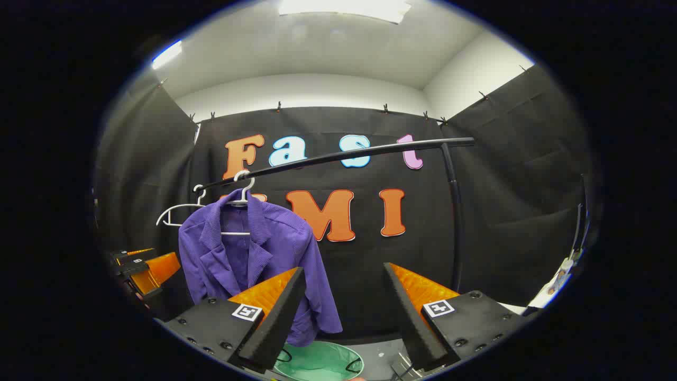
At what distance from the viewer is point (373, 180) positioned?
1.033m

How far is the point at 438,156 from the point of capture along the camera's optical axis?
1.141 meters

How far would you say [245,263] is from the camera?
0.425 m

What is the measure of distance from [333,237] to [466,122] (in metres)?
1.484

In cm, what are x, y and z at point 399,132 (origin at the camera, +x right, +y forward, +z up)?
(44.8, 113.7, 52.9)

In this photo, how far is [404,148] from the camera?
1.006 ft

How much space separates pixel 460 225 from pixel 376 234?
77.0 centimetres

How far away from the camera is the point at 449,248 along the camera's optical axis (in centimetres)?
100.8

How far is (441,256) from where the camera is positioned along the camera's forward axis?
0.988 m

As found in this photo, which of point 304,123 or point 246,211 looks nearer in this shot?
point 246,211

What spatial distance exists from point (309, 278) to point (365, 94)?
221.0 cm

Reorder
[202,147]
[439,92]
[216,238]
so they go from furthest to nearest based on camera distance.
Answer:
1. [439,92]
2. [202,147]
3. [216,238]

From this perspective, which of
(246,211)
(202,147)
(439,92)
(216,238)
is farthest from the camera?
(439,92)

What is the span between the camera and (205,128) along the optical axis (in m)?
0.942

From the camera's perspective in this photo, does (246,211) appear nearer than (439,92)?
Yes

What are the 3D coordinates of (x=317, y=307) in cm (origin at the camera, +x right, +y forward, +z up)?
(-7.7, 45.3, -43.7)

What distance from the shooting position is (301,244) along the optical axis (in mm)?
452

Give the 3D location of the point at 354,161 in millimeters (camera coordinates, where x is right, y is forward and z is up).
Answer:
(94, 1043, 240)

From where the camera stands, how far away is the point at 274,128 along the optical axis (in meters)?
1.026

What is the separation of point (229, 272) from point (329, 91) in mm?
2196

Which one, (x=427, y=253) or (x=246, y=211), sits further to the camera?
(x=427, y=253)

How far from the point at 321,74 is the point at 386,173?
199.4 centimetres

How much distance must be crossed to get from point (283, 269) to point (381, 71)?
8.677 ft
